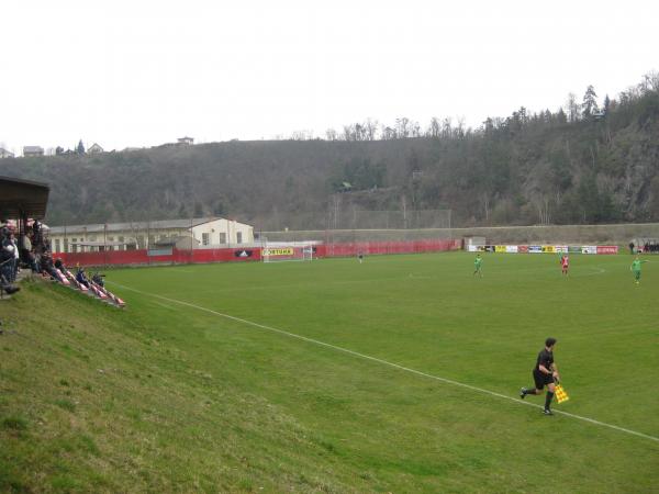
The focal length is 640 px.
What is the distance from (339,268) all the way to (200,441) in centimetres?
5256

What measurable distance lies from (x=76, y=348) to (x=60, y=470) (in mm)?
7975

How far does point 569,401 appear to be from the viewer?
46.7ft

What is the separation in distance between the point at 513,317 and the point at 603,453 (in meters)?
15.1

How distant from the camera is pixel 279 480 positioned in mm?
8352

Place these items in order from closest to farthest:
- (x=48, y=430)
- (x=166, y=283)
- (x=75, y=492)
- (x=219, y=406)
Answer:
(x=75, y=492) → (x=48, y=430) → (x=219, y=406) → (x=166, y=283)

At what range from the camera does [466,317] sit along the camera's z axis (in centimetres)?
2636

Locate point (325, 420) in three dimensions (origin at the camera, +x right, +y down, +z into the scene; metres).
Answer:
(-0.08, 3.62, 13.20)

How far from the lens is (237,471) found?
8164 mm

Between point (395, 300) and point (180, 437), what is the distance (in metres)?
25.0

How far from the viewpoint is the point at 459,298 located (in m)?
33.3

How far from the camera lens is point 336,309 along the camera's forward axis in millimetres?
30547

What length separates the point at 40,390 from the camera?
905 centimetres

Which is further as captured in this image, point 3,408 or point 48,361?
point 48,361

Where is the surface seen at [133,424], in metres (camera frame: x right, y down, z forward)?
(-2.76, 2.50, 8.94)

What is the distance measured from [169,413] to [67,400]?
1909 millimetres

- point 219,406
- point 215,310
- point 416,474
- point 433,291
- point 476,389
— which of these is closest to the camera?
point 416,474

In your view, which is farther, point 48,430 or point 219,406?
point 219,406

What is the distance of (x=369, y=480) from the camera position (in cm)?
967

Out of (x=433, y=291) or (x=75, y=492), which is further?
(x=433, y=291)

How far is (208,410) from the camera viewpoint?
11.7 meters

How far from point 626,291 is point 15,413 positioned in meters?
33.7

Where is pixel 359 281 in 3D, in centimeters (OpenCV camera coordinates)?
(216, 248, 4547)
